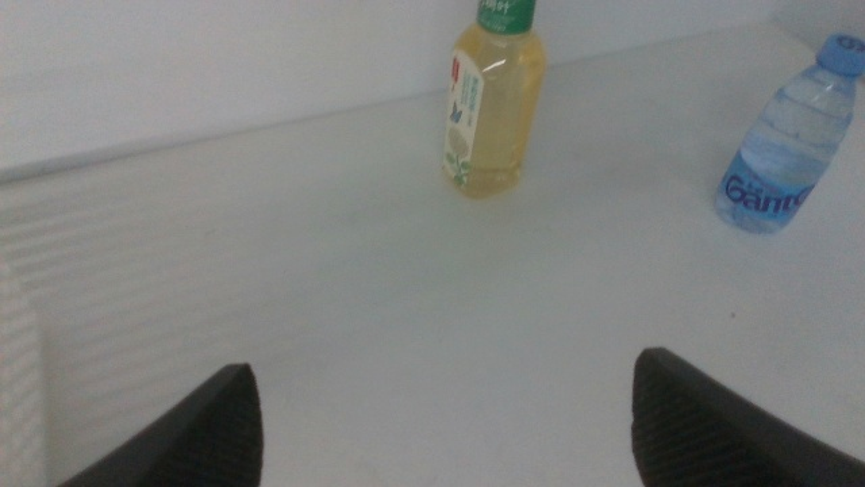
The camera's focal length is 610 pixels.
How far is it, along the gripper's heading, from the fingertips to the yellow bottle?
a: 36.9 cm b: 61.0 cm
a
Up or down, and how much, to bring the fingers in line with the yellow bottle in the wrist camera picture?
0.8 cm up
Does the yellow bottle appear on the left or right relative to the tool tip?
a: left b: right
b
